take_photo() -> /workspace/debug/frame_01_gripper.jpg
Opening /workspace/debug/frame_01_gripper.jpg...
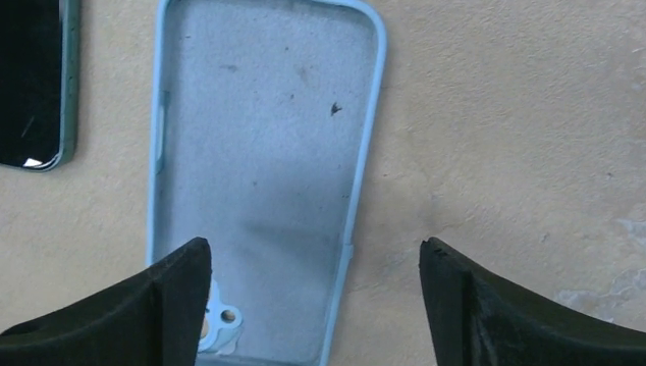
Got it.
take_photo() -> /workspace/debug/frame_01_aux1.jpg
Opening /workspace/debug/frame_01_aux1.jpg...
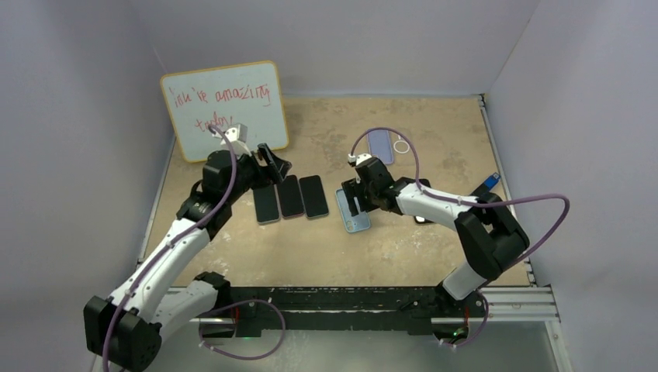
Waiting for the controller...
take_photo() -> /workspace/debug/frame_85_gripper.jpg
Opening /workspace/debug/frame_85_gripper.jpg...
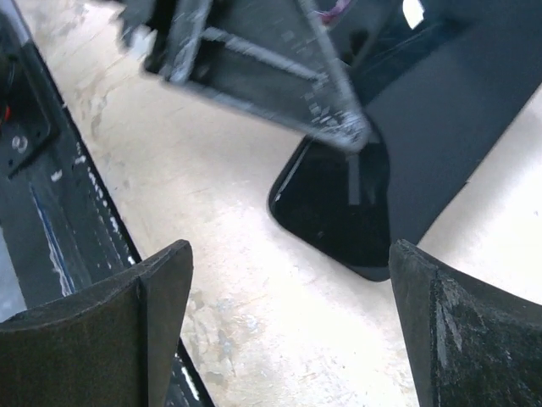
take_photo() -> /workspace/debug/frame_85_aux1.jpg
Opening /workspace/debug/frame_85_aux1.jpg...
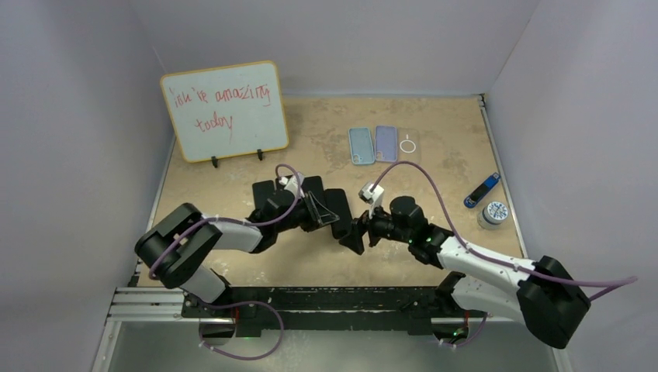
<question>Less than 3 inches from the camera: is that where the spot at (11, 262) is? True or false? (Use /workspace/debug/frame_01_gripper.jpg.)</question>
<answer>false</answer>
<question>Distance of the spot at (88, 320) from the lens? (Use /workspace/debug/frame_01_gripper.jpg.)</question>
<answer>The depth is 3.1 inches.</answer>
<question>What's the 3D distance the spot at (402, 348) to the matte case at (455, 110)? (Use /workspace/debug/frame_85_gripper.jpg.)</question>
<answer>Somewhere around 5.1 inches.</answer>
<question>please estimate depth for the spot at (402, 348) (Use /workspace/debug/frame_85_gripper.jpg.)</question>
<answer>It's about 7.8 inches away.</answer>
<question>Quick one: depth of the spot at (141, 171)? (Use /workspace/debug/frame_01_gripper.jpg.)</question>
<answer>I'd estimate 6.7 inches.</answer>
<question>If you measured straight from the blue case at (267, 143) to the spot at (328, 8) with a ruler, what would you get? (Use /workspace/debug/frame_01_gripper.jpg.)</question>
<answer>Roughly 2.0 inches.</answer>
